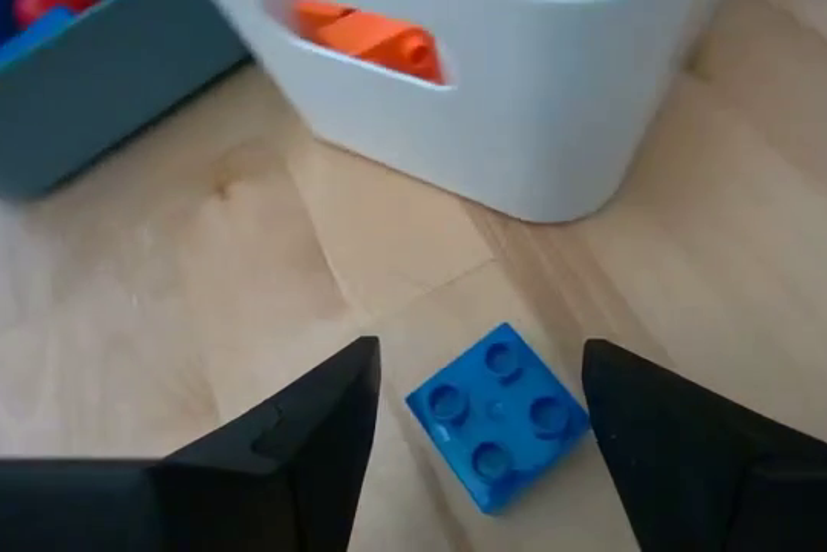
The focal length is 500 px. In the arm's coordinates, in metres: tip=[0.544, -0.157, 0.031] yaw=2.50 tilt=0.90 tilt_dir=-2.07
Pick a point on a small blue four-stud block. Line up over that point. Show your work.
Small blue four-stud block: at (496, 414)
Going straight down, the gripper lands at: (490, 387)
Offset right in the picture ≈ 0.001 m
Offset up in the picture ≈ -0.007 m
Picture right, in the arm's axes = (cos(yaw), sin(yaw)) = (cos(2.50), sin(2.50)) = (-0.801, 0.598)
Picture up, in the arm's axes = (-sin(yaw), cos(yaw)) = (-0.598, -0.801)
Move = offset right × picture right + offset up × picture up = 0.001 × (-0.801, 0.598) + (-0.007) × (-0.598, -0.801) = (0.003, 0.006) m
New position = tip + move = (0.544, -0.157) + (0.003, 0.006) = (0.547, -0.151) m
Distance to move = √(0.003² + 0.006²) = 0.007 m
Lined up to begin with (within 0.02 m)? 0.007 < 0.02, so yes
